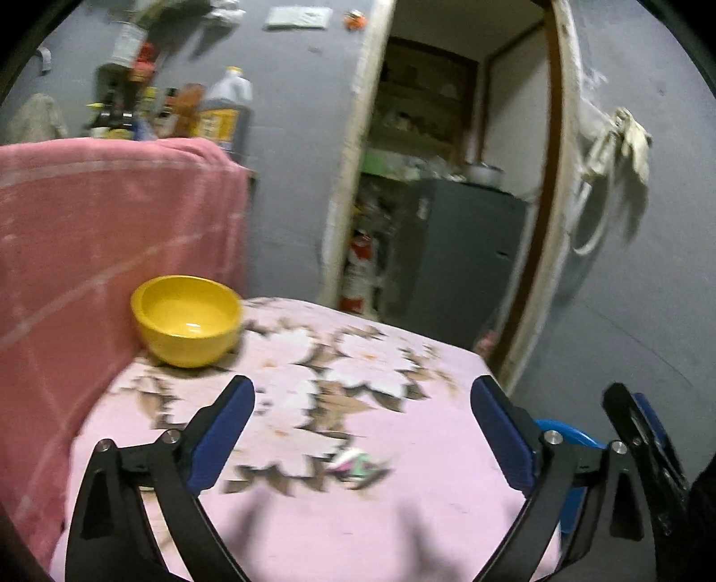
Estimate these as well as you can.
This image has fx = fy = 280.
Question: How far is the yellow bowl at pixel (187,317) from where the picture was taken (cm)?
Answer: Close to 31.8 cm.

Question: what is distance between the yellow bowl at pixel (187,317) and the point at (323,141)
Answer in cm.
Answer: It's about 51.8 cm.

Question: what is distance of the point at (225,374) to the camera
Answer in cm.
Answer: Close to 27.3 cm.

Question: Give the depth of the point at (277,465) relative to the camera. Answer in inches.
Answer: Around 7.2 in.

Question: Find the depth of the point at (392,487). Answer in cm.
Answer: That's 18.0 cm.

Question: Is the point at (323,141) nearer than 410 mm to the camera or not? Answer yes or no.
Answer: no

